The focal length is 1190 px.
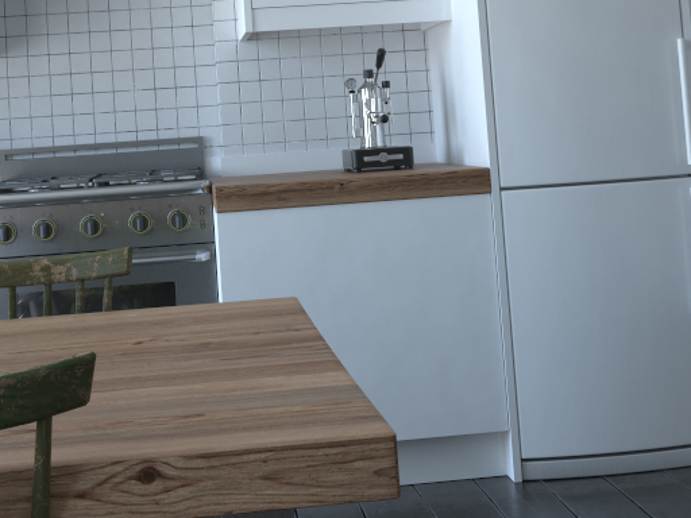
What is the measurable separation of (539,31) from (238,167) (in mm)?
1161

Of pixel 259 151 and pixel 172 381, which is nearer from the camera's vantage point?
pixel 172 381

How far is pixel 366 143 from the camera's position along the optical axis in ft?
12.3

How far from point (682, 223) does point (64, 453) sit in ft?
8.54

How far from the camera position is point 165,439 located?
1262 mm

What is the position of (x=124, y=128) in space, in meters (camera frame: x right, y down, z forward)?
(-0.76, -0.45, 4.08)

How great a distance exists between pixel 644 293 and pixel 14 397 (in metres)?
2.63

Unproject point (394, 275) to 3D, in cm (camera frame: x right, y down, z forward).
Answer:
(14, 4, 340)

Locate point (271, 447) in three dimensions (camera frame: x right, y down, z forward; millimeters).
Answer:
(-73, 181, 1209)

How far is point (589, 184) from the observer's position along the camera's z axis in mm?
3480

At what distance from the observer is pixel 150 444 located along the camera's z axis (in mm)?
1242

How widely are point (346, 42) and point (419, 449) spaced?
1365mm

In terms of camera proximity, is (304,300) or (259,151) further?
(259,151)

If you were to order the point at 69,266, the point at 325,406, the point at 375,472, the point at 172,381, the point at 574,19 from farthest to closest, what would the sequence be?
the point at 574,19 > the point at 69,266 > the point at 172,381 > the point at 325,406 > the point at 375,472

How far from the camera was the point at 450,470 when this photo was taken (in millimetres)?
3549

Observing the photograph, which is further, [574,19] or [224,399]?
[574,19]

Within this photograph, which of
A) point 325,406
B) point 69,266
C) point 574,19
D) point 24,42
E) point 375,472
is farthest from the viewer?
point 24,42

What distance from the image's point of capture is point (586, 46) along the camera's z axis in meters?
3.38

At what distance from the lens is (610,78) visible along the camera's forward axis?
3404 mm

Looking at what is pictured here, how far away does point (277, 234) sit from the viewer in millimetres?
3346

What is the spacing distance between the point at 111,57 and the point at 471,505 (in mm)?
1895

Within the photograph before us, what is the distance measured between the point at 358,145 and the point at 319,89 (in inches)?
9.1

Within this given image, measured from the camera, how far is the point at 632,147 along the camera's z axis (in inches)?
135
